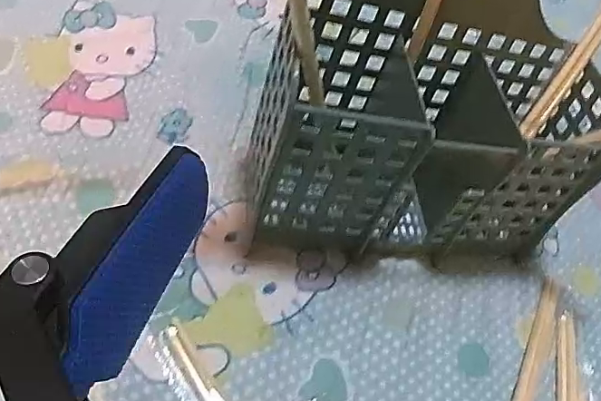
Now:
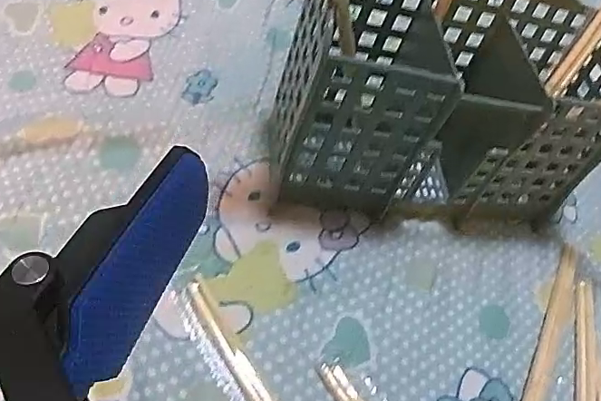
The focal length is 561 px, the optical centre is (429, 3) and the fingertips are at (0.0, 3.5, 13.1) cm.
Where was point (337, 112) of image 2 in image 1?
[308, 157]
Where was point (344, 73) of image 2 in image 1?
[313, 122]
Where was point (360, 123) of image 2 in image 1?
[332, 169]
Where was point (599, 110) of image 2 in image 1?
[577, 149]
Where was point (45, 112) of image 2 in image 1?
[21, 155]
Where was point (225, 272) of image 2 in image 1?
[201, 315]
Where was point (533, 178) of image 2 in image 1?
[511, 215]
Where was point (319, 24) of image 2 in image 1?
[287, 72]
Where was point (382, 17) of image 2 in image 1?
[355, 57]
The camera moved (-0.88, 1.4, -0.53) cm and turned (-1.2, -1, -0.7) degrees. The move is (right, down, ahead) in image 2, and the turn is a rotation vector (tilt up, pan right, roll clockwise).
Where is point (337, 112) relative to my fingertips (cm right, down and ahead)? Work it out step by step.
Match in image 1: (308, 157)
Lens distortion: too large to triangulate
Depth ≈ 23.2 cm
Right of the camera = (x − centre x) × depth ÷ focal length = (337 − 429) × 23.2 ÷ 561 = -3.8 cm
Down from the camera = (y − centre y) × depth ÷ focal length = (112 − 3) × 23.2 ÷ 561 = 4.5 cm
From the fingertips = (right, down, depth) − fingertips = (-3.8, 4.5, 23.2) − (0.0, 3.5, 13.1) = (-3.8, 1.0, 10.1) cm
Would the fingertips close on that exact spot? no
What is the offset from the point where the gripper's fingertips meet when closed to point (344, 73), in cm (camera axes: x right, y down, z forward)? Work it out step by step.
Match in image 1: (313, 122)
Lens distortion: too large to triangulate
Depth ≈ 22.0 cm
Right of the camera = (x − centre x) × depth ÷ focal length = (344 − 429) × 22.0 ÷ 561 = -3.3 cm
Down from the camera = (y − centre y) × depth ÷ focal length = (73 − 3) × 22.0 ÷ 561 = 2.7 cm
From the fingertips = (right, down, depth) − fingertips = (-3.3, 2.7, 22.0) − (0.0, 3.5, 13.1) = (-3.3, -0.8, 8.9) cm
Would the fingertips close on that exact spot? no
